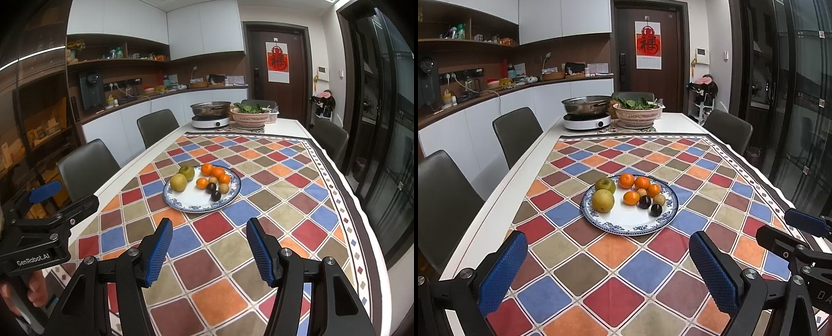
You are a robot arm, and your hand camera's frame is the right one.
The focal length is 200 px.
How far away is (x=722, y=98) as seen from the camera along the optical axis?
1985 millimetres

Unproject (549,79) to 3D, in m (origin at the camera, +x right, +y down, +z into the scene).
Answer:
(-0.838, -1.014, 1.947)

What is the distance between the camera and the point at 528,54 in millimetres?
1895

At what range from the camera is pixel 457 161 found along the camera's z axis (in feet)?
2.562

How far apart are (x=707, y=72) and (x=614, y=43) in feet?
4.023

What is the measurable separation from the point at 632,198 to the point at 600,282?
20.5 cm

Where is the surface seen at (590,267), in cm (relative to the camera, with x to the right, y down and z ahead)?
(-5.6, 16.6, 29.5)

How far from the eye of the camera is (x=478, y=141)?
3.212ft

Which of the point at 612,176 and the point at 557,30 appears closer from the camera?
the point at 612,176

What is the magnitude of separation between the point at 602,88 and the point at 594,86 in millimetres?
84

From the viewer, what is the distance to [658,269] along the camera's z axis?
11.47 inches

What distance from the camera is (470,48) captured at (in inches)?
41.33

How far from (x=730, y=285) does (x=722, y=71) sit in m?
2.425

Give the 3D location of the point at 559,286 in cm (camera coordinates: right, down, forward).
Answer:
(-10.0, 18.8, 25.6)

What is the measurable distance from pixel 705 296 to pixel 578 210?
0.318 meters

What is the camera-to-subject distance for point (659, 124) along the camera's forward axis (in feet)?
3.470

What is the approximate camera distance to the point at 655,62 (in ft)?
7.496

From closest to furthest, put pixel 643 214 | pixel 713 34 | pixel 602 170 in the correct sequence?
1. pixel 643 214
2. pixel 602 170
3. pixel 713 34

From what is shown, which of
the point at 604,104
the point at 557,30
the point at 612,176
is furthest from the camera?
the point at 557,30

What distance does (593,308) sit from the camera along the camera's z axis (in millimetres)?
227

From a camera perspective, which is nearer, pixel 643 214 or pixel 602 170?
pixel 643 214

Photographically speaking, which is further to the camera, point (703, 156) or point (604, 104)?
point (604, 104)

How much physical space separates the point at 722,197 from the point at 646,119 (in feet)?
1.857
